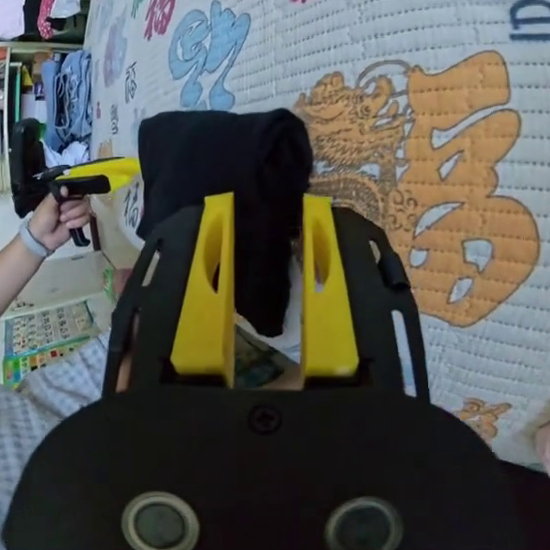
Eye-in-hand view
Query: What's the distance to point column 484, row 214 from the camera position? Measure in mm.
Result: 133 millimeters from the camera.
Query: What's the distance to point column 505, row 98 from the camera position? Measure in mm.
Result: 100 millimeters from the camera.
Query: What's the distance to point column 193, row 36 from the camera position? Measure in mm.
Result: 237 millimeters from the camera.
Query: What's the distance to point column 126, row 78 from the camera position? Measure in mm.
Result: 394 millimeters from the camera.
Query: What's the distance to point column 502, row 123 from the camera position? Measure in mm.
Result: 107 millimeters from the camera.
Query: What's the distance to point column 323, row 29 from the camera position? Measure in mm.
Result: 147 millimeters from the camera.
